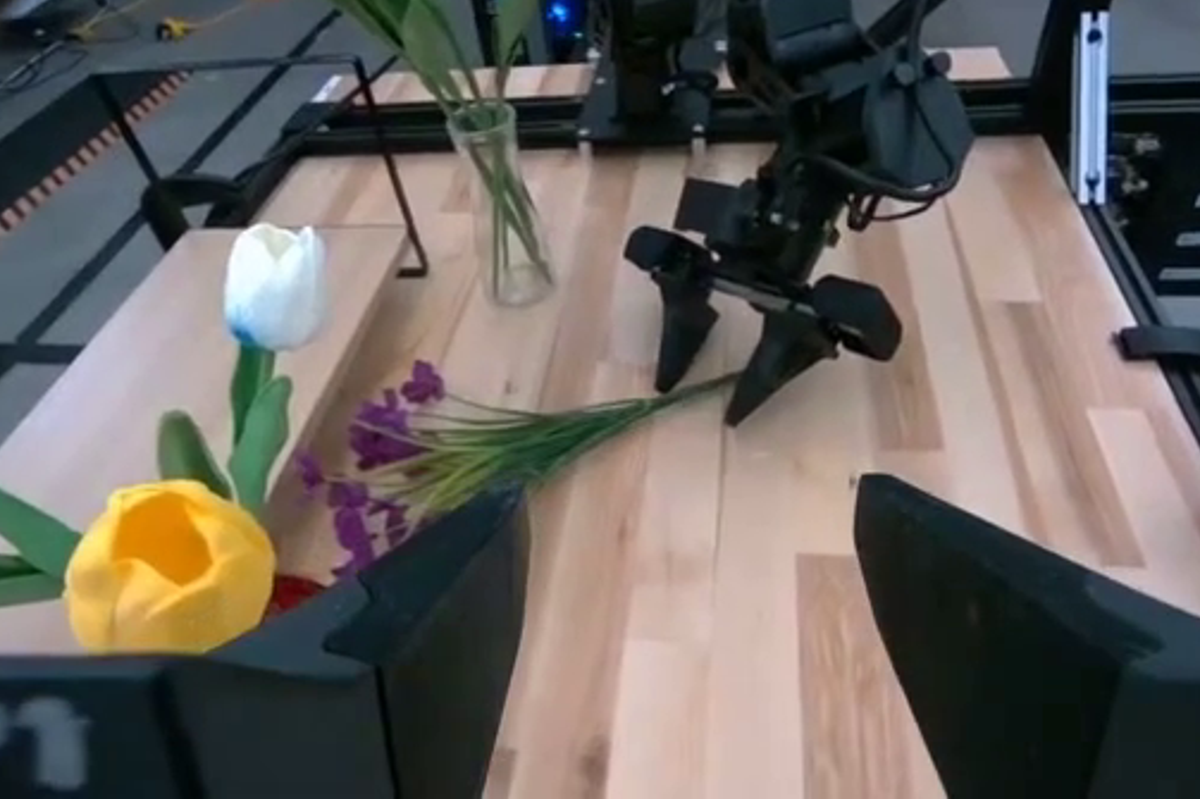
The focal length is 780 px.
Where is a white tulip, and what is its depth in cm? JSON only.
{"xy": [275, 275], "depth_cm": 26.6}
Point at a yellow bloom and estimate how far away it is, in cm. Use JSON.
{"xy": [170, 573], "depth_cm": 13.1}
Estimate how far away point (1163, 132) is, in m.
0.671
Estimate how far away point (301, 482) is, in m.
0.486
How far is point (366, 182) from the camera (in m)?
0.745
